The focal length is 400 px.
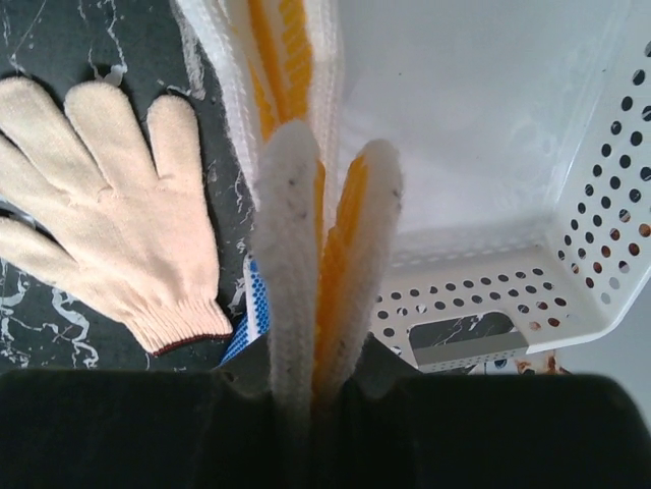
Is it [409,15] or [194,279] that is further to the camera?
[194,279]

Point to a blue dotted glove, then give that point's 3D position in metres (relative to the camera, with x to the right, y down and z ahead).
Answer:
(256, 295), at (-0.051, 0.035, 0.294)

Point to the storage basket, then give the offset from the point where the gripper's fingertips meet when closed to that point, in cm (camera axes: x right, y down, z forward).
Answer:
[570,255], offset (18.9, -1.5, 15.3)

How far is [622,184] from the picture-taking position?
0.247 metres

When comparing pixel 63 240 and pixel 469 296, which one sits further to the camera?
pixel 469 296

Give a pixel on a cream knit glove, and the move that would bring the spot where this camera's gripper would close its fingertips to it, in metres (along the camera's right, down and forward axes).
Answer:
(112, 204), offset (-0.126, -0.046, 0.089)

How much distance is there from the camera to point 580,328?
27.8 centimetres

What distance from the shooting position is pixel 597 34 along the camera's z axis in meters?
0.224

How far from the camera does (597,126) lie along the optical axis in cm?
25.6

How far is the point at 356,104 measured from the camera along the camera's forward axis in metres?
0.229

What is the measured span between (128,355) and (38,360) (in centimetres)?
7.0

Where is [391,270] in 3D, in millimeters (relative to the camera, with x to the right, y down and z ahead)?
(52, 17, 318)

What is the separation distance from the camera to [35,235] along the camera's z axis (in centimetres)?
24.7

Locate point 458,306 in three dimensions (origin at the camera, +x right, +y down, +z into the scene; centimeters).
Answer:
(10.0, 4.3, 30.1)

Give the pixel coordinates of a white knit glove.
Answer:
(296, 71)

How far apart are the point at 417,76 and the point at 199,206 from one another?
15.0 centimetres

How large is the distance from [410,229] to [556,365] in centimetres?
24.0

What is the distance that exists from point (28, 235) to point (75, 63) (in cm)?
11.5

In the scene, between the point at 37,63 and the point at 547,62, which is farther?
the point at 547,62

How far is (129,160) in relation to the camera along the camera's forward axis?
22.5 cm

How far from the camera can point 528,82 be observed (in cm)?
23.6
